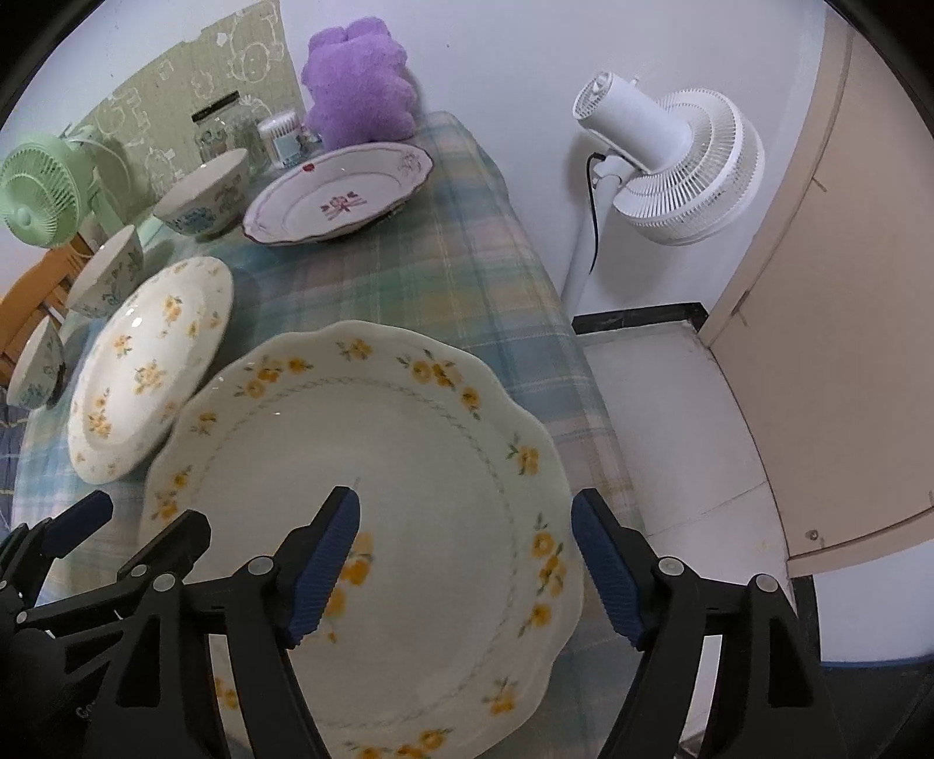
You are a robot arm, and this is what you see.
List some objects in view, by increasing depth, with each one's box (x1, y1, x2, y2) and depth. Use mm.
white floral plate: [139, 321, 583, 759]; 137 mm
white floral bowl: [152, 148, 249, 236]; 244 mm
white floral plate: [242, 142, 433, 245]; 297 mm
white electric fan: [562, 72, 765, 317]; 346 mm

